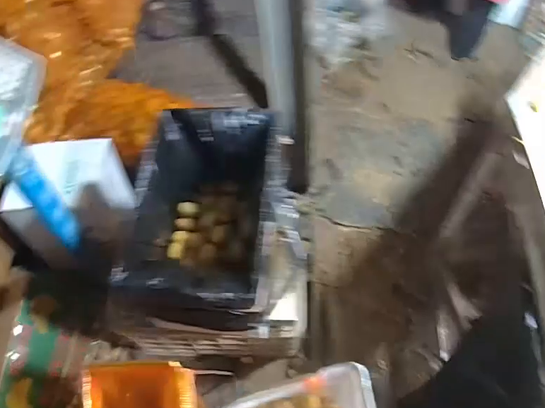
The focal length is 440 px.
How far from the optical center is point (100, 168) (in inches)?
45.23

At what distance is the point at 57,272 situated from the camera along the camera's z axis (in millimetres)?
1286

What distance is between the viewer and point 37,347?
1.039 metres

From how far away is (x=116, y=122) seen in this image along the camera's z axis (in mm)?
1394

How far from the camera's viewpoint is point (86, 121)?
143.4cm

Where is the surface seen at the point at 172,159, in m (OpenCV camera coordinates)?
(-0.211, -0.098, 0.914)

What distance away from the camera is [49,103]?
5.037 feet

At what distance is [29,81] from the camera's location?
588mm

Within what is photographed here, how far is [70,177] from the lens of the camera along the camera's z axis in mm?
1073

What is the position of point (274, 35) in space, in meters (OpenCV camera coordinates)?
(0.004, -0.383, 0.930)

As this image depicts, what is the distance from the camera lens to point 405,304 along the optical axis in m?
1.338
